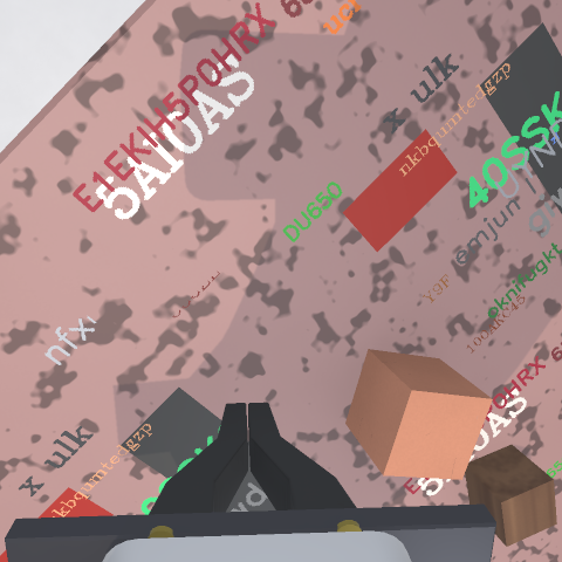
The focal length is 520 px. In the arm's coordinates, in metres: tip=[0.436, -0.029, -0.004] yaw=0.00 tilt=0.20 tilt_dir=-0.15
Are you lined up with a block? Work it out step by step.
Block: pixel (512, 493)
Spot straight below the gripper: (235, 390)
Gap right in the picture ≈ 0.096 m
Gap up in the picture ≈ -0.044 m
Picture right, in the arm's axes = (cos(yaw), sin(yaw)) = (cos(0.00), sin(0.00)) = (1.000, 0.000)
Picture up, in the arm's axes = (-sin(yaw), cos(yaw)) = (0.000, 1.000)
Move = gap right × picture right + gap up × picture up = 0.096 × (1.000, 0.000) + (-0.044) × (0.000, 1.000) = (0.096, -0.044) m
New position = tip + move = (0.436, -0.029) + (0.096, -0.044) = (0.532, -0.073) m
Length of the move = √(0.096² + (-0.044)²) = 0.106 m
Lined up (within 0.02 m)? 0.106 ≥ 0.02, so no
